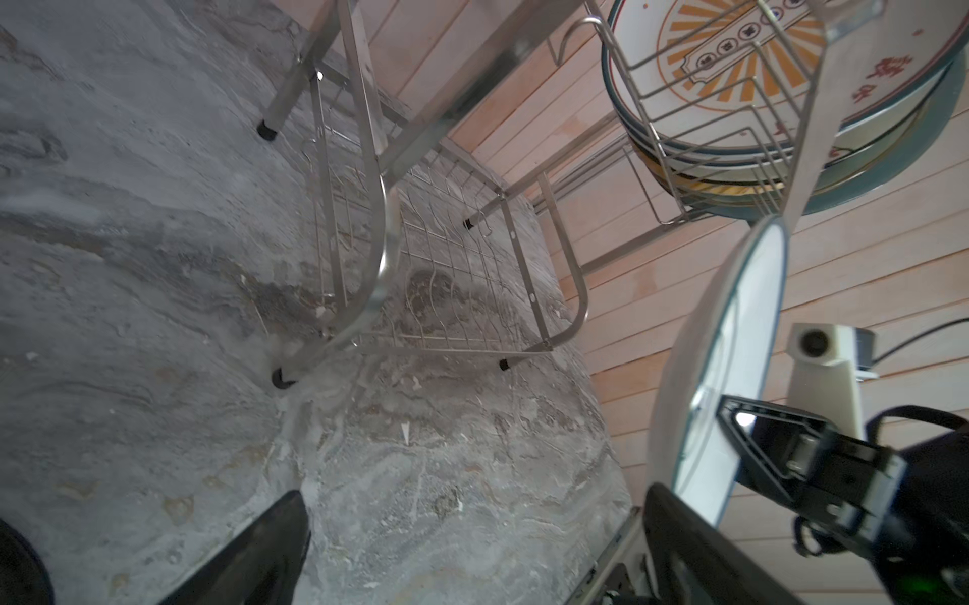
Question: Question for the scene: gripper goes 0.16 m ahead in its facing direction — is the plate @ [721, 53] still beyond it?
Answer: Yep

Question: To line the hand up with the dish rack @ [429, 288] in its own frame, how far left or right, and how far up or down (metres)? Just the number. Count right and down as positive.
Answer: [-0.053, 0.082]

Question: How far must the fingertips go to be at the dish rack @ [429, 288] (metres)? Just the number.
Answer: 0.352

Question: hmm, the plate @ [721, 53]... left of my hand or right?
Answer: right

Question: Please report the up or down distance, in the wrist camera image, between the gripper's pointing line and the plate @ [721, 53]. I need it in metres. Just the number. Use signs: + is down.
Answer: -0.133

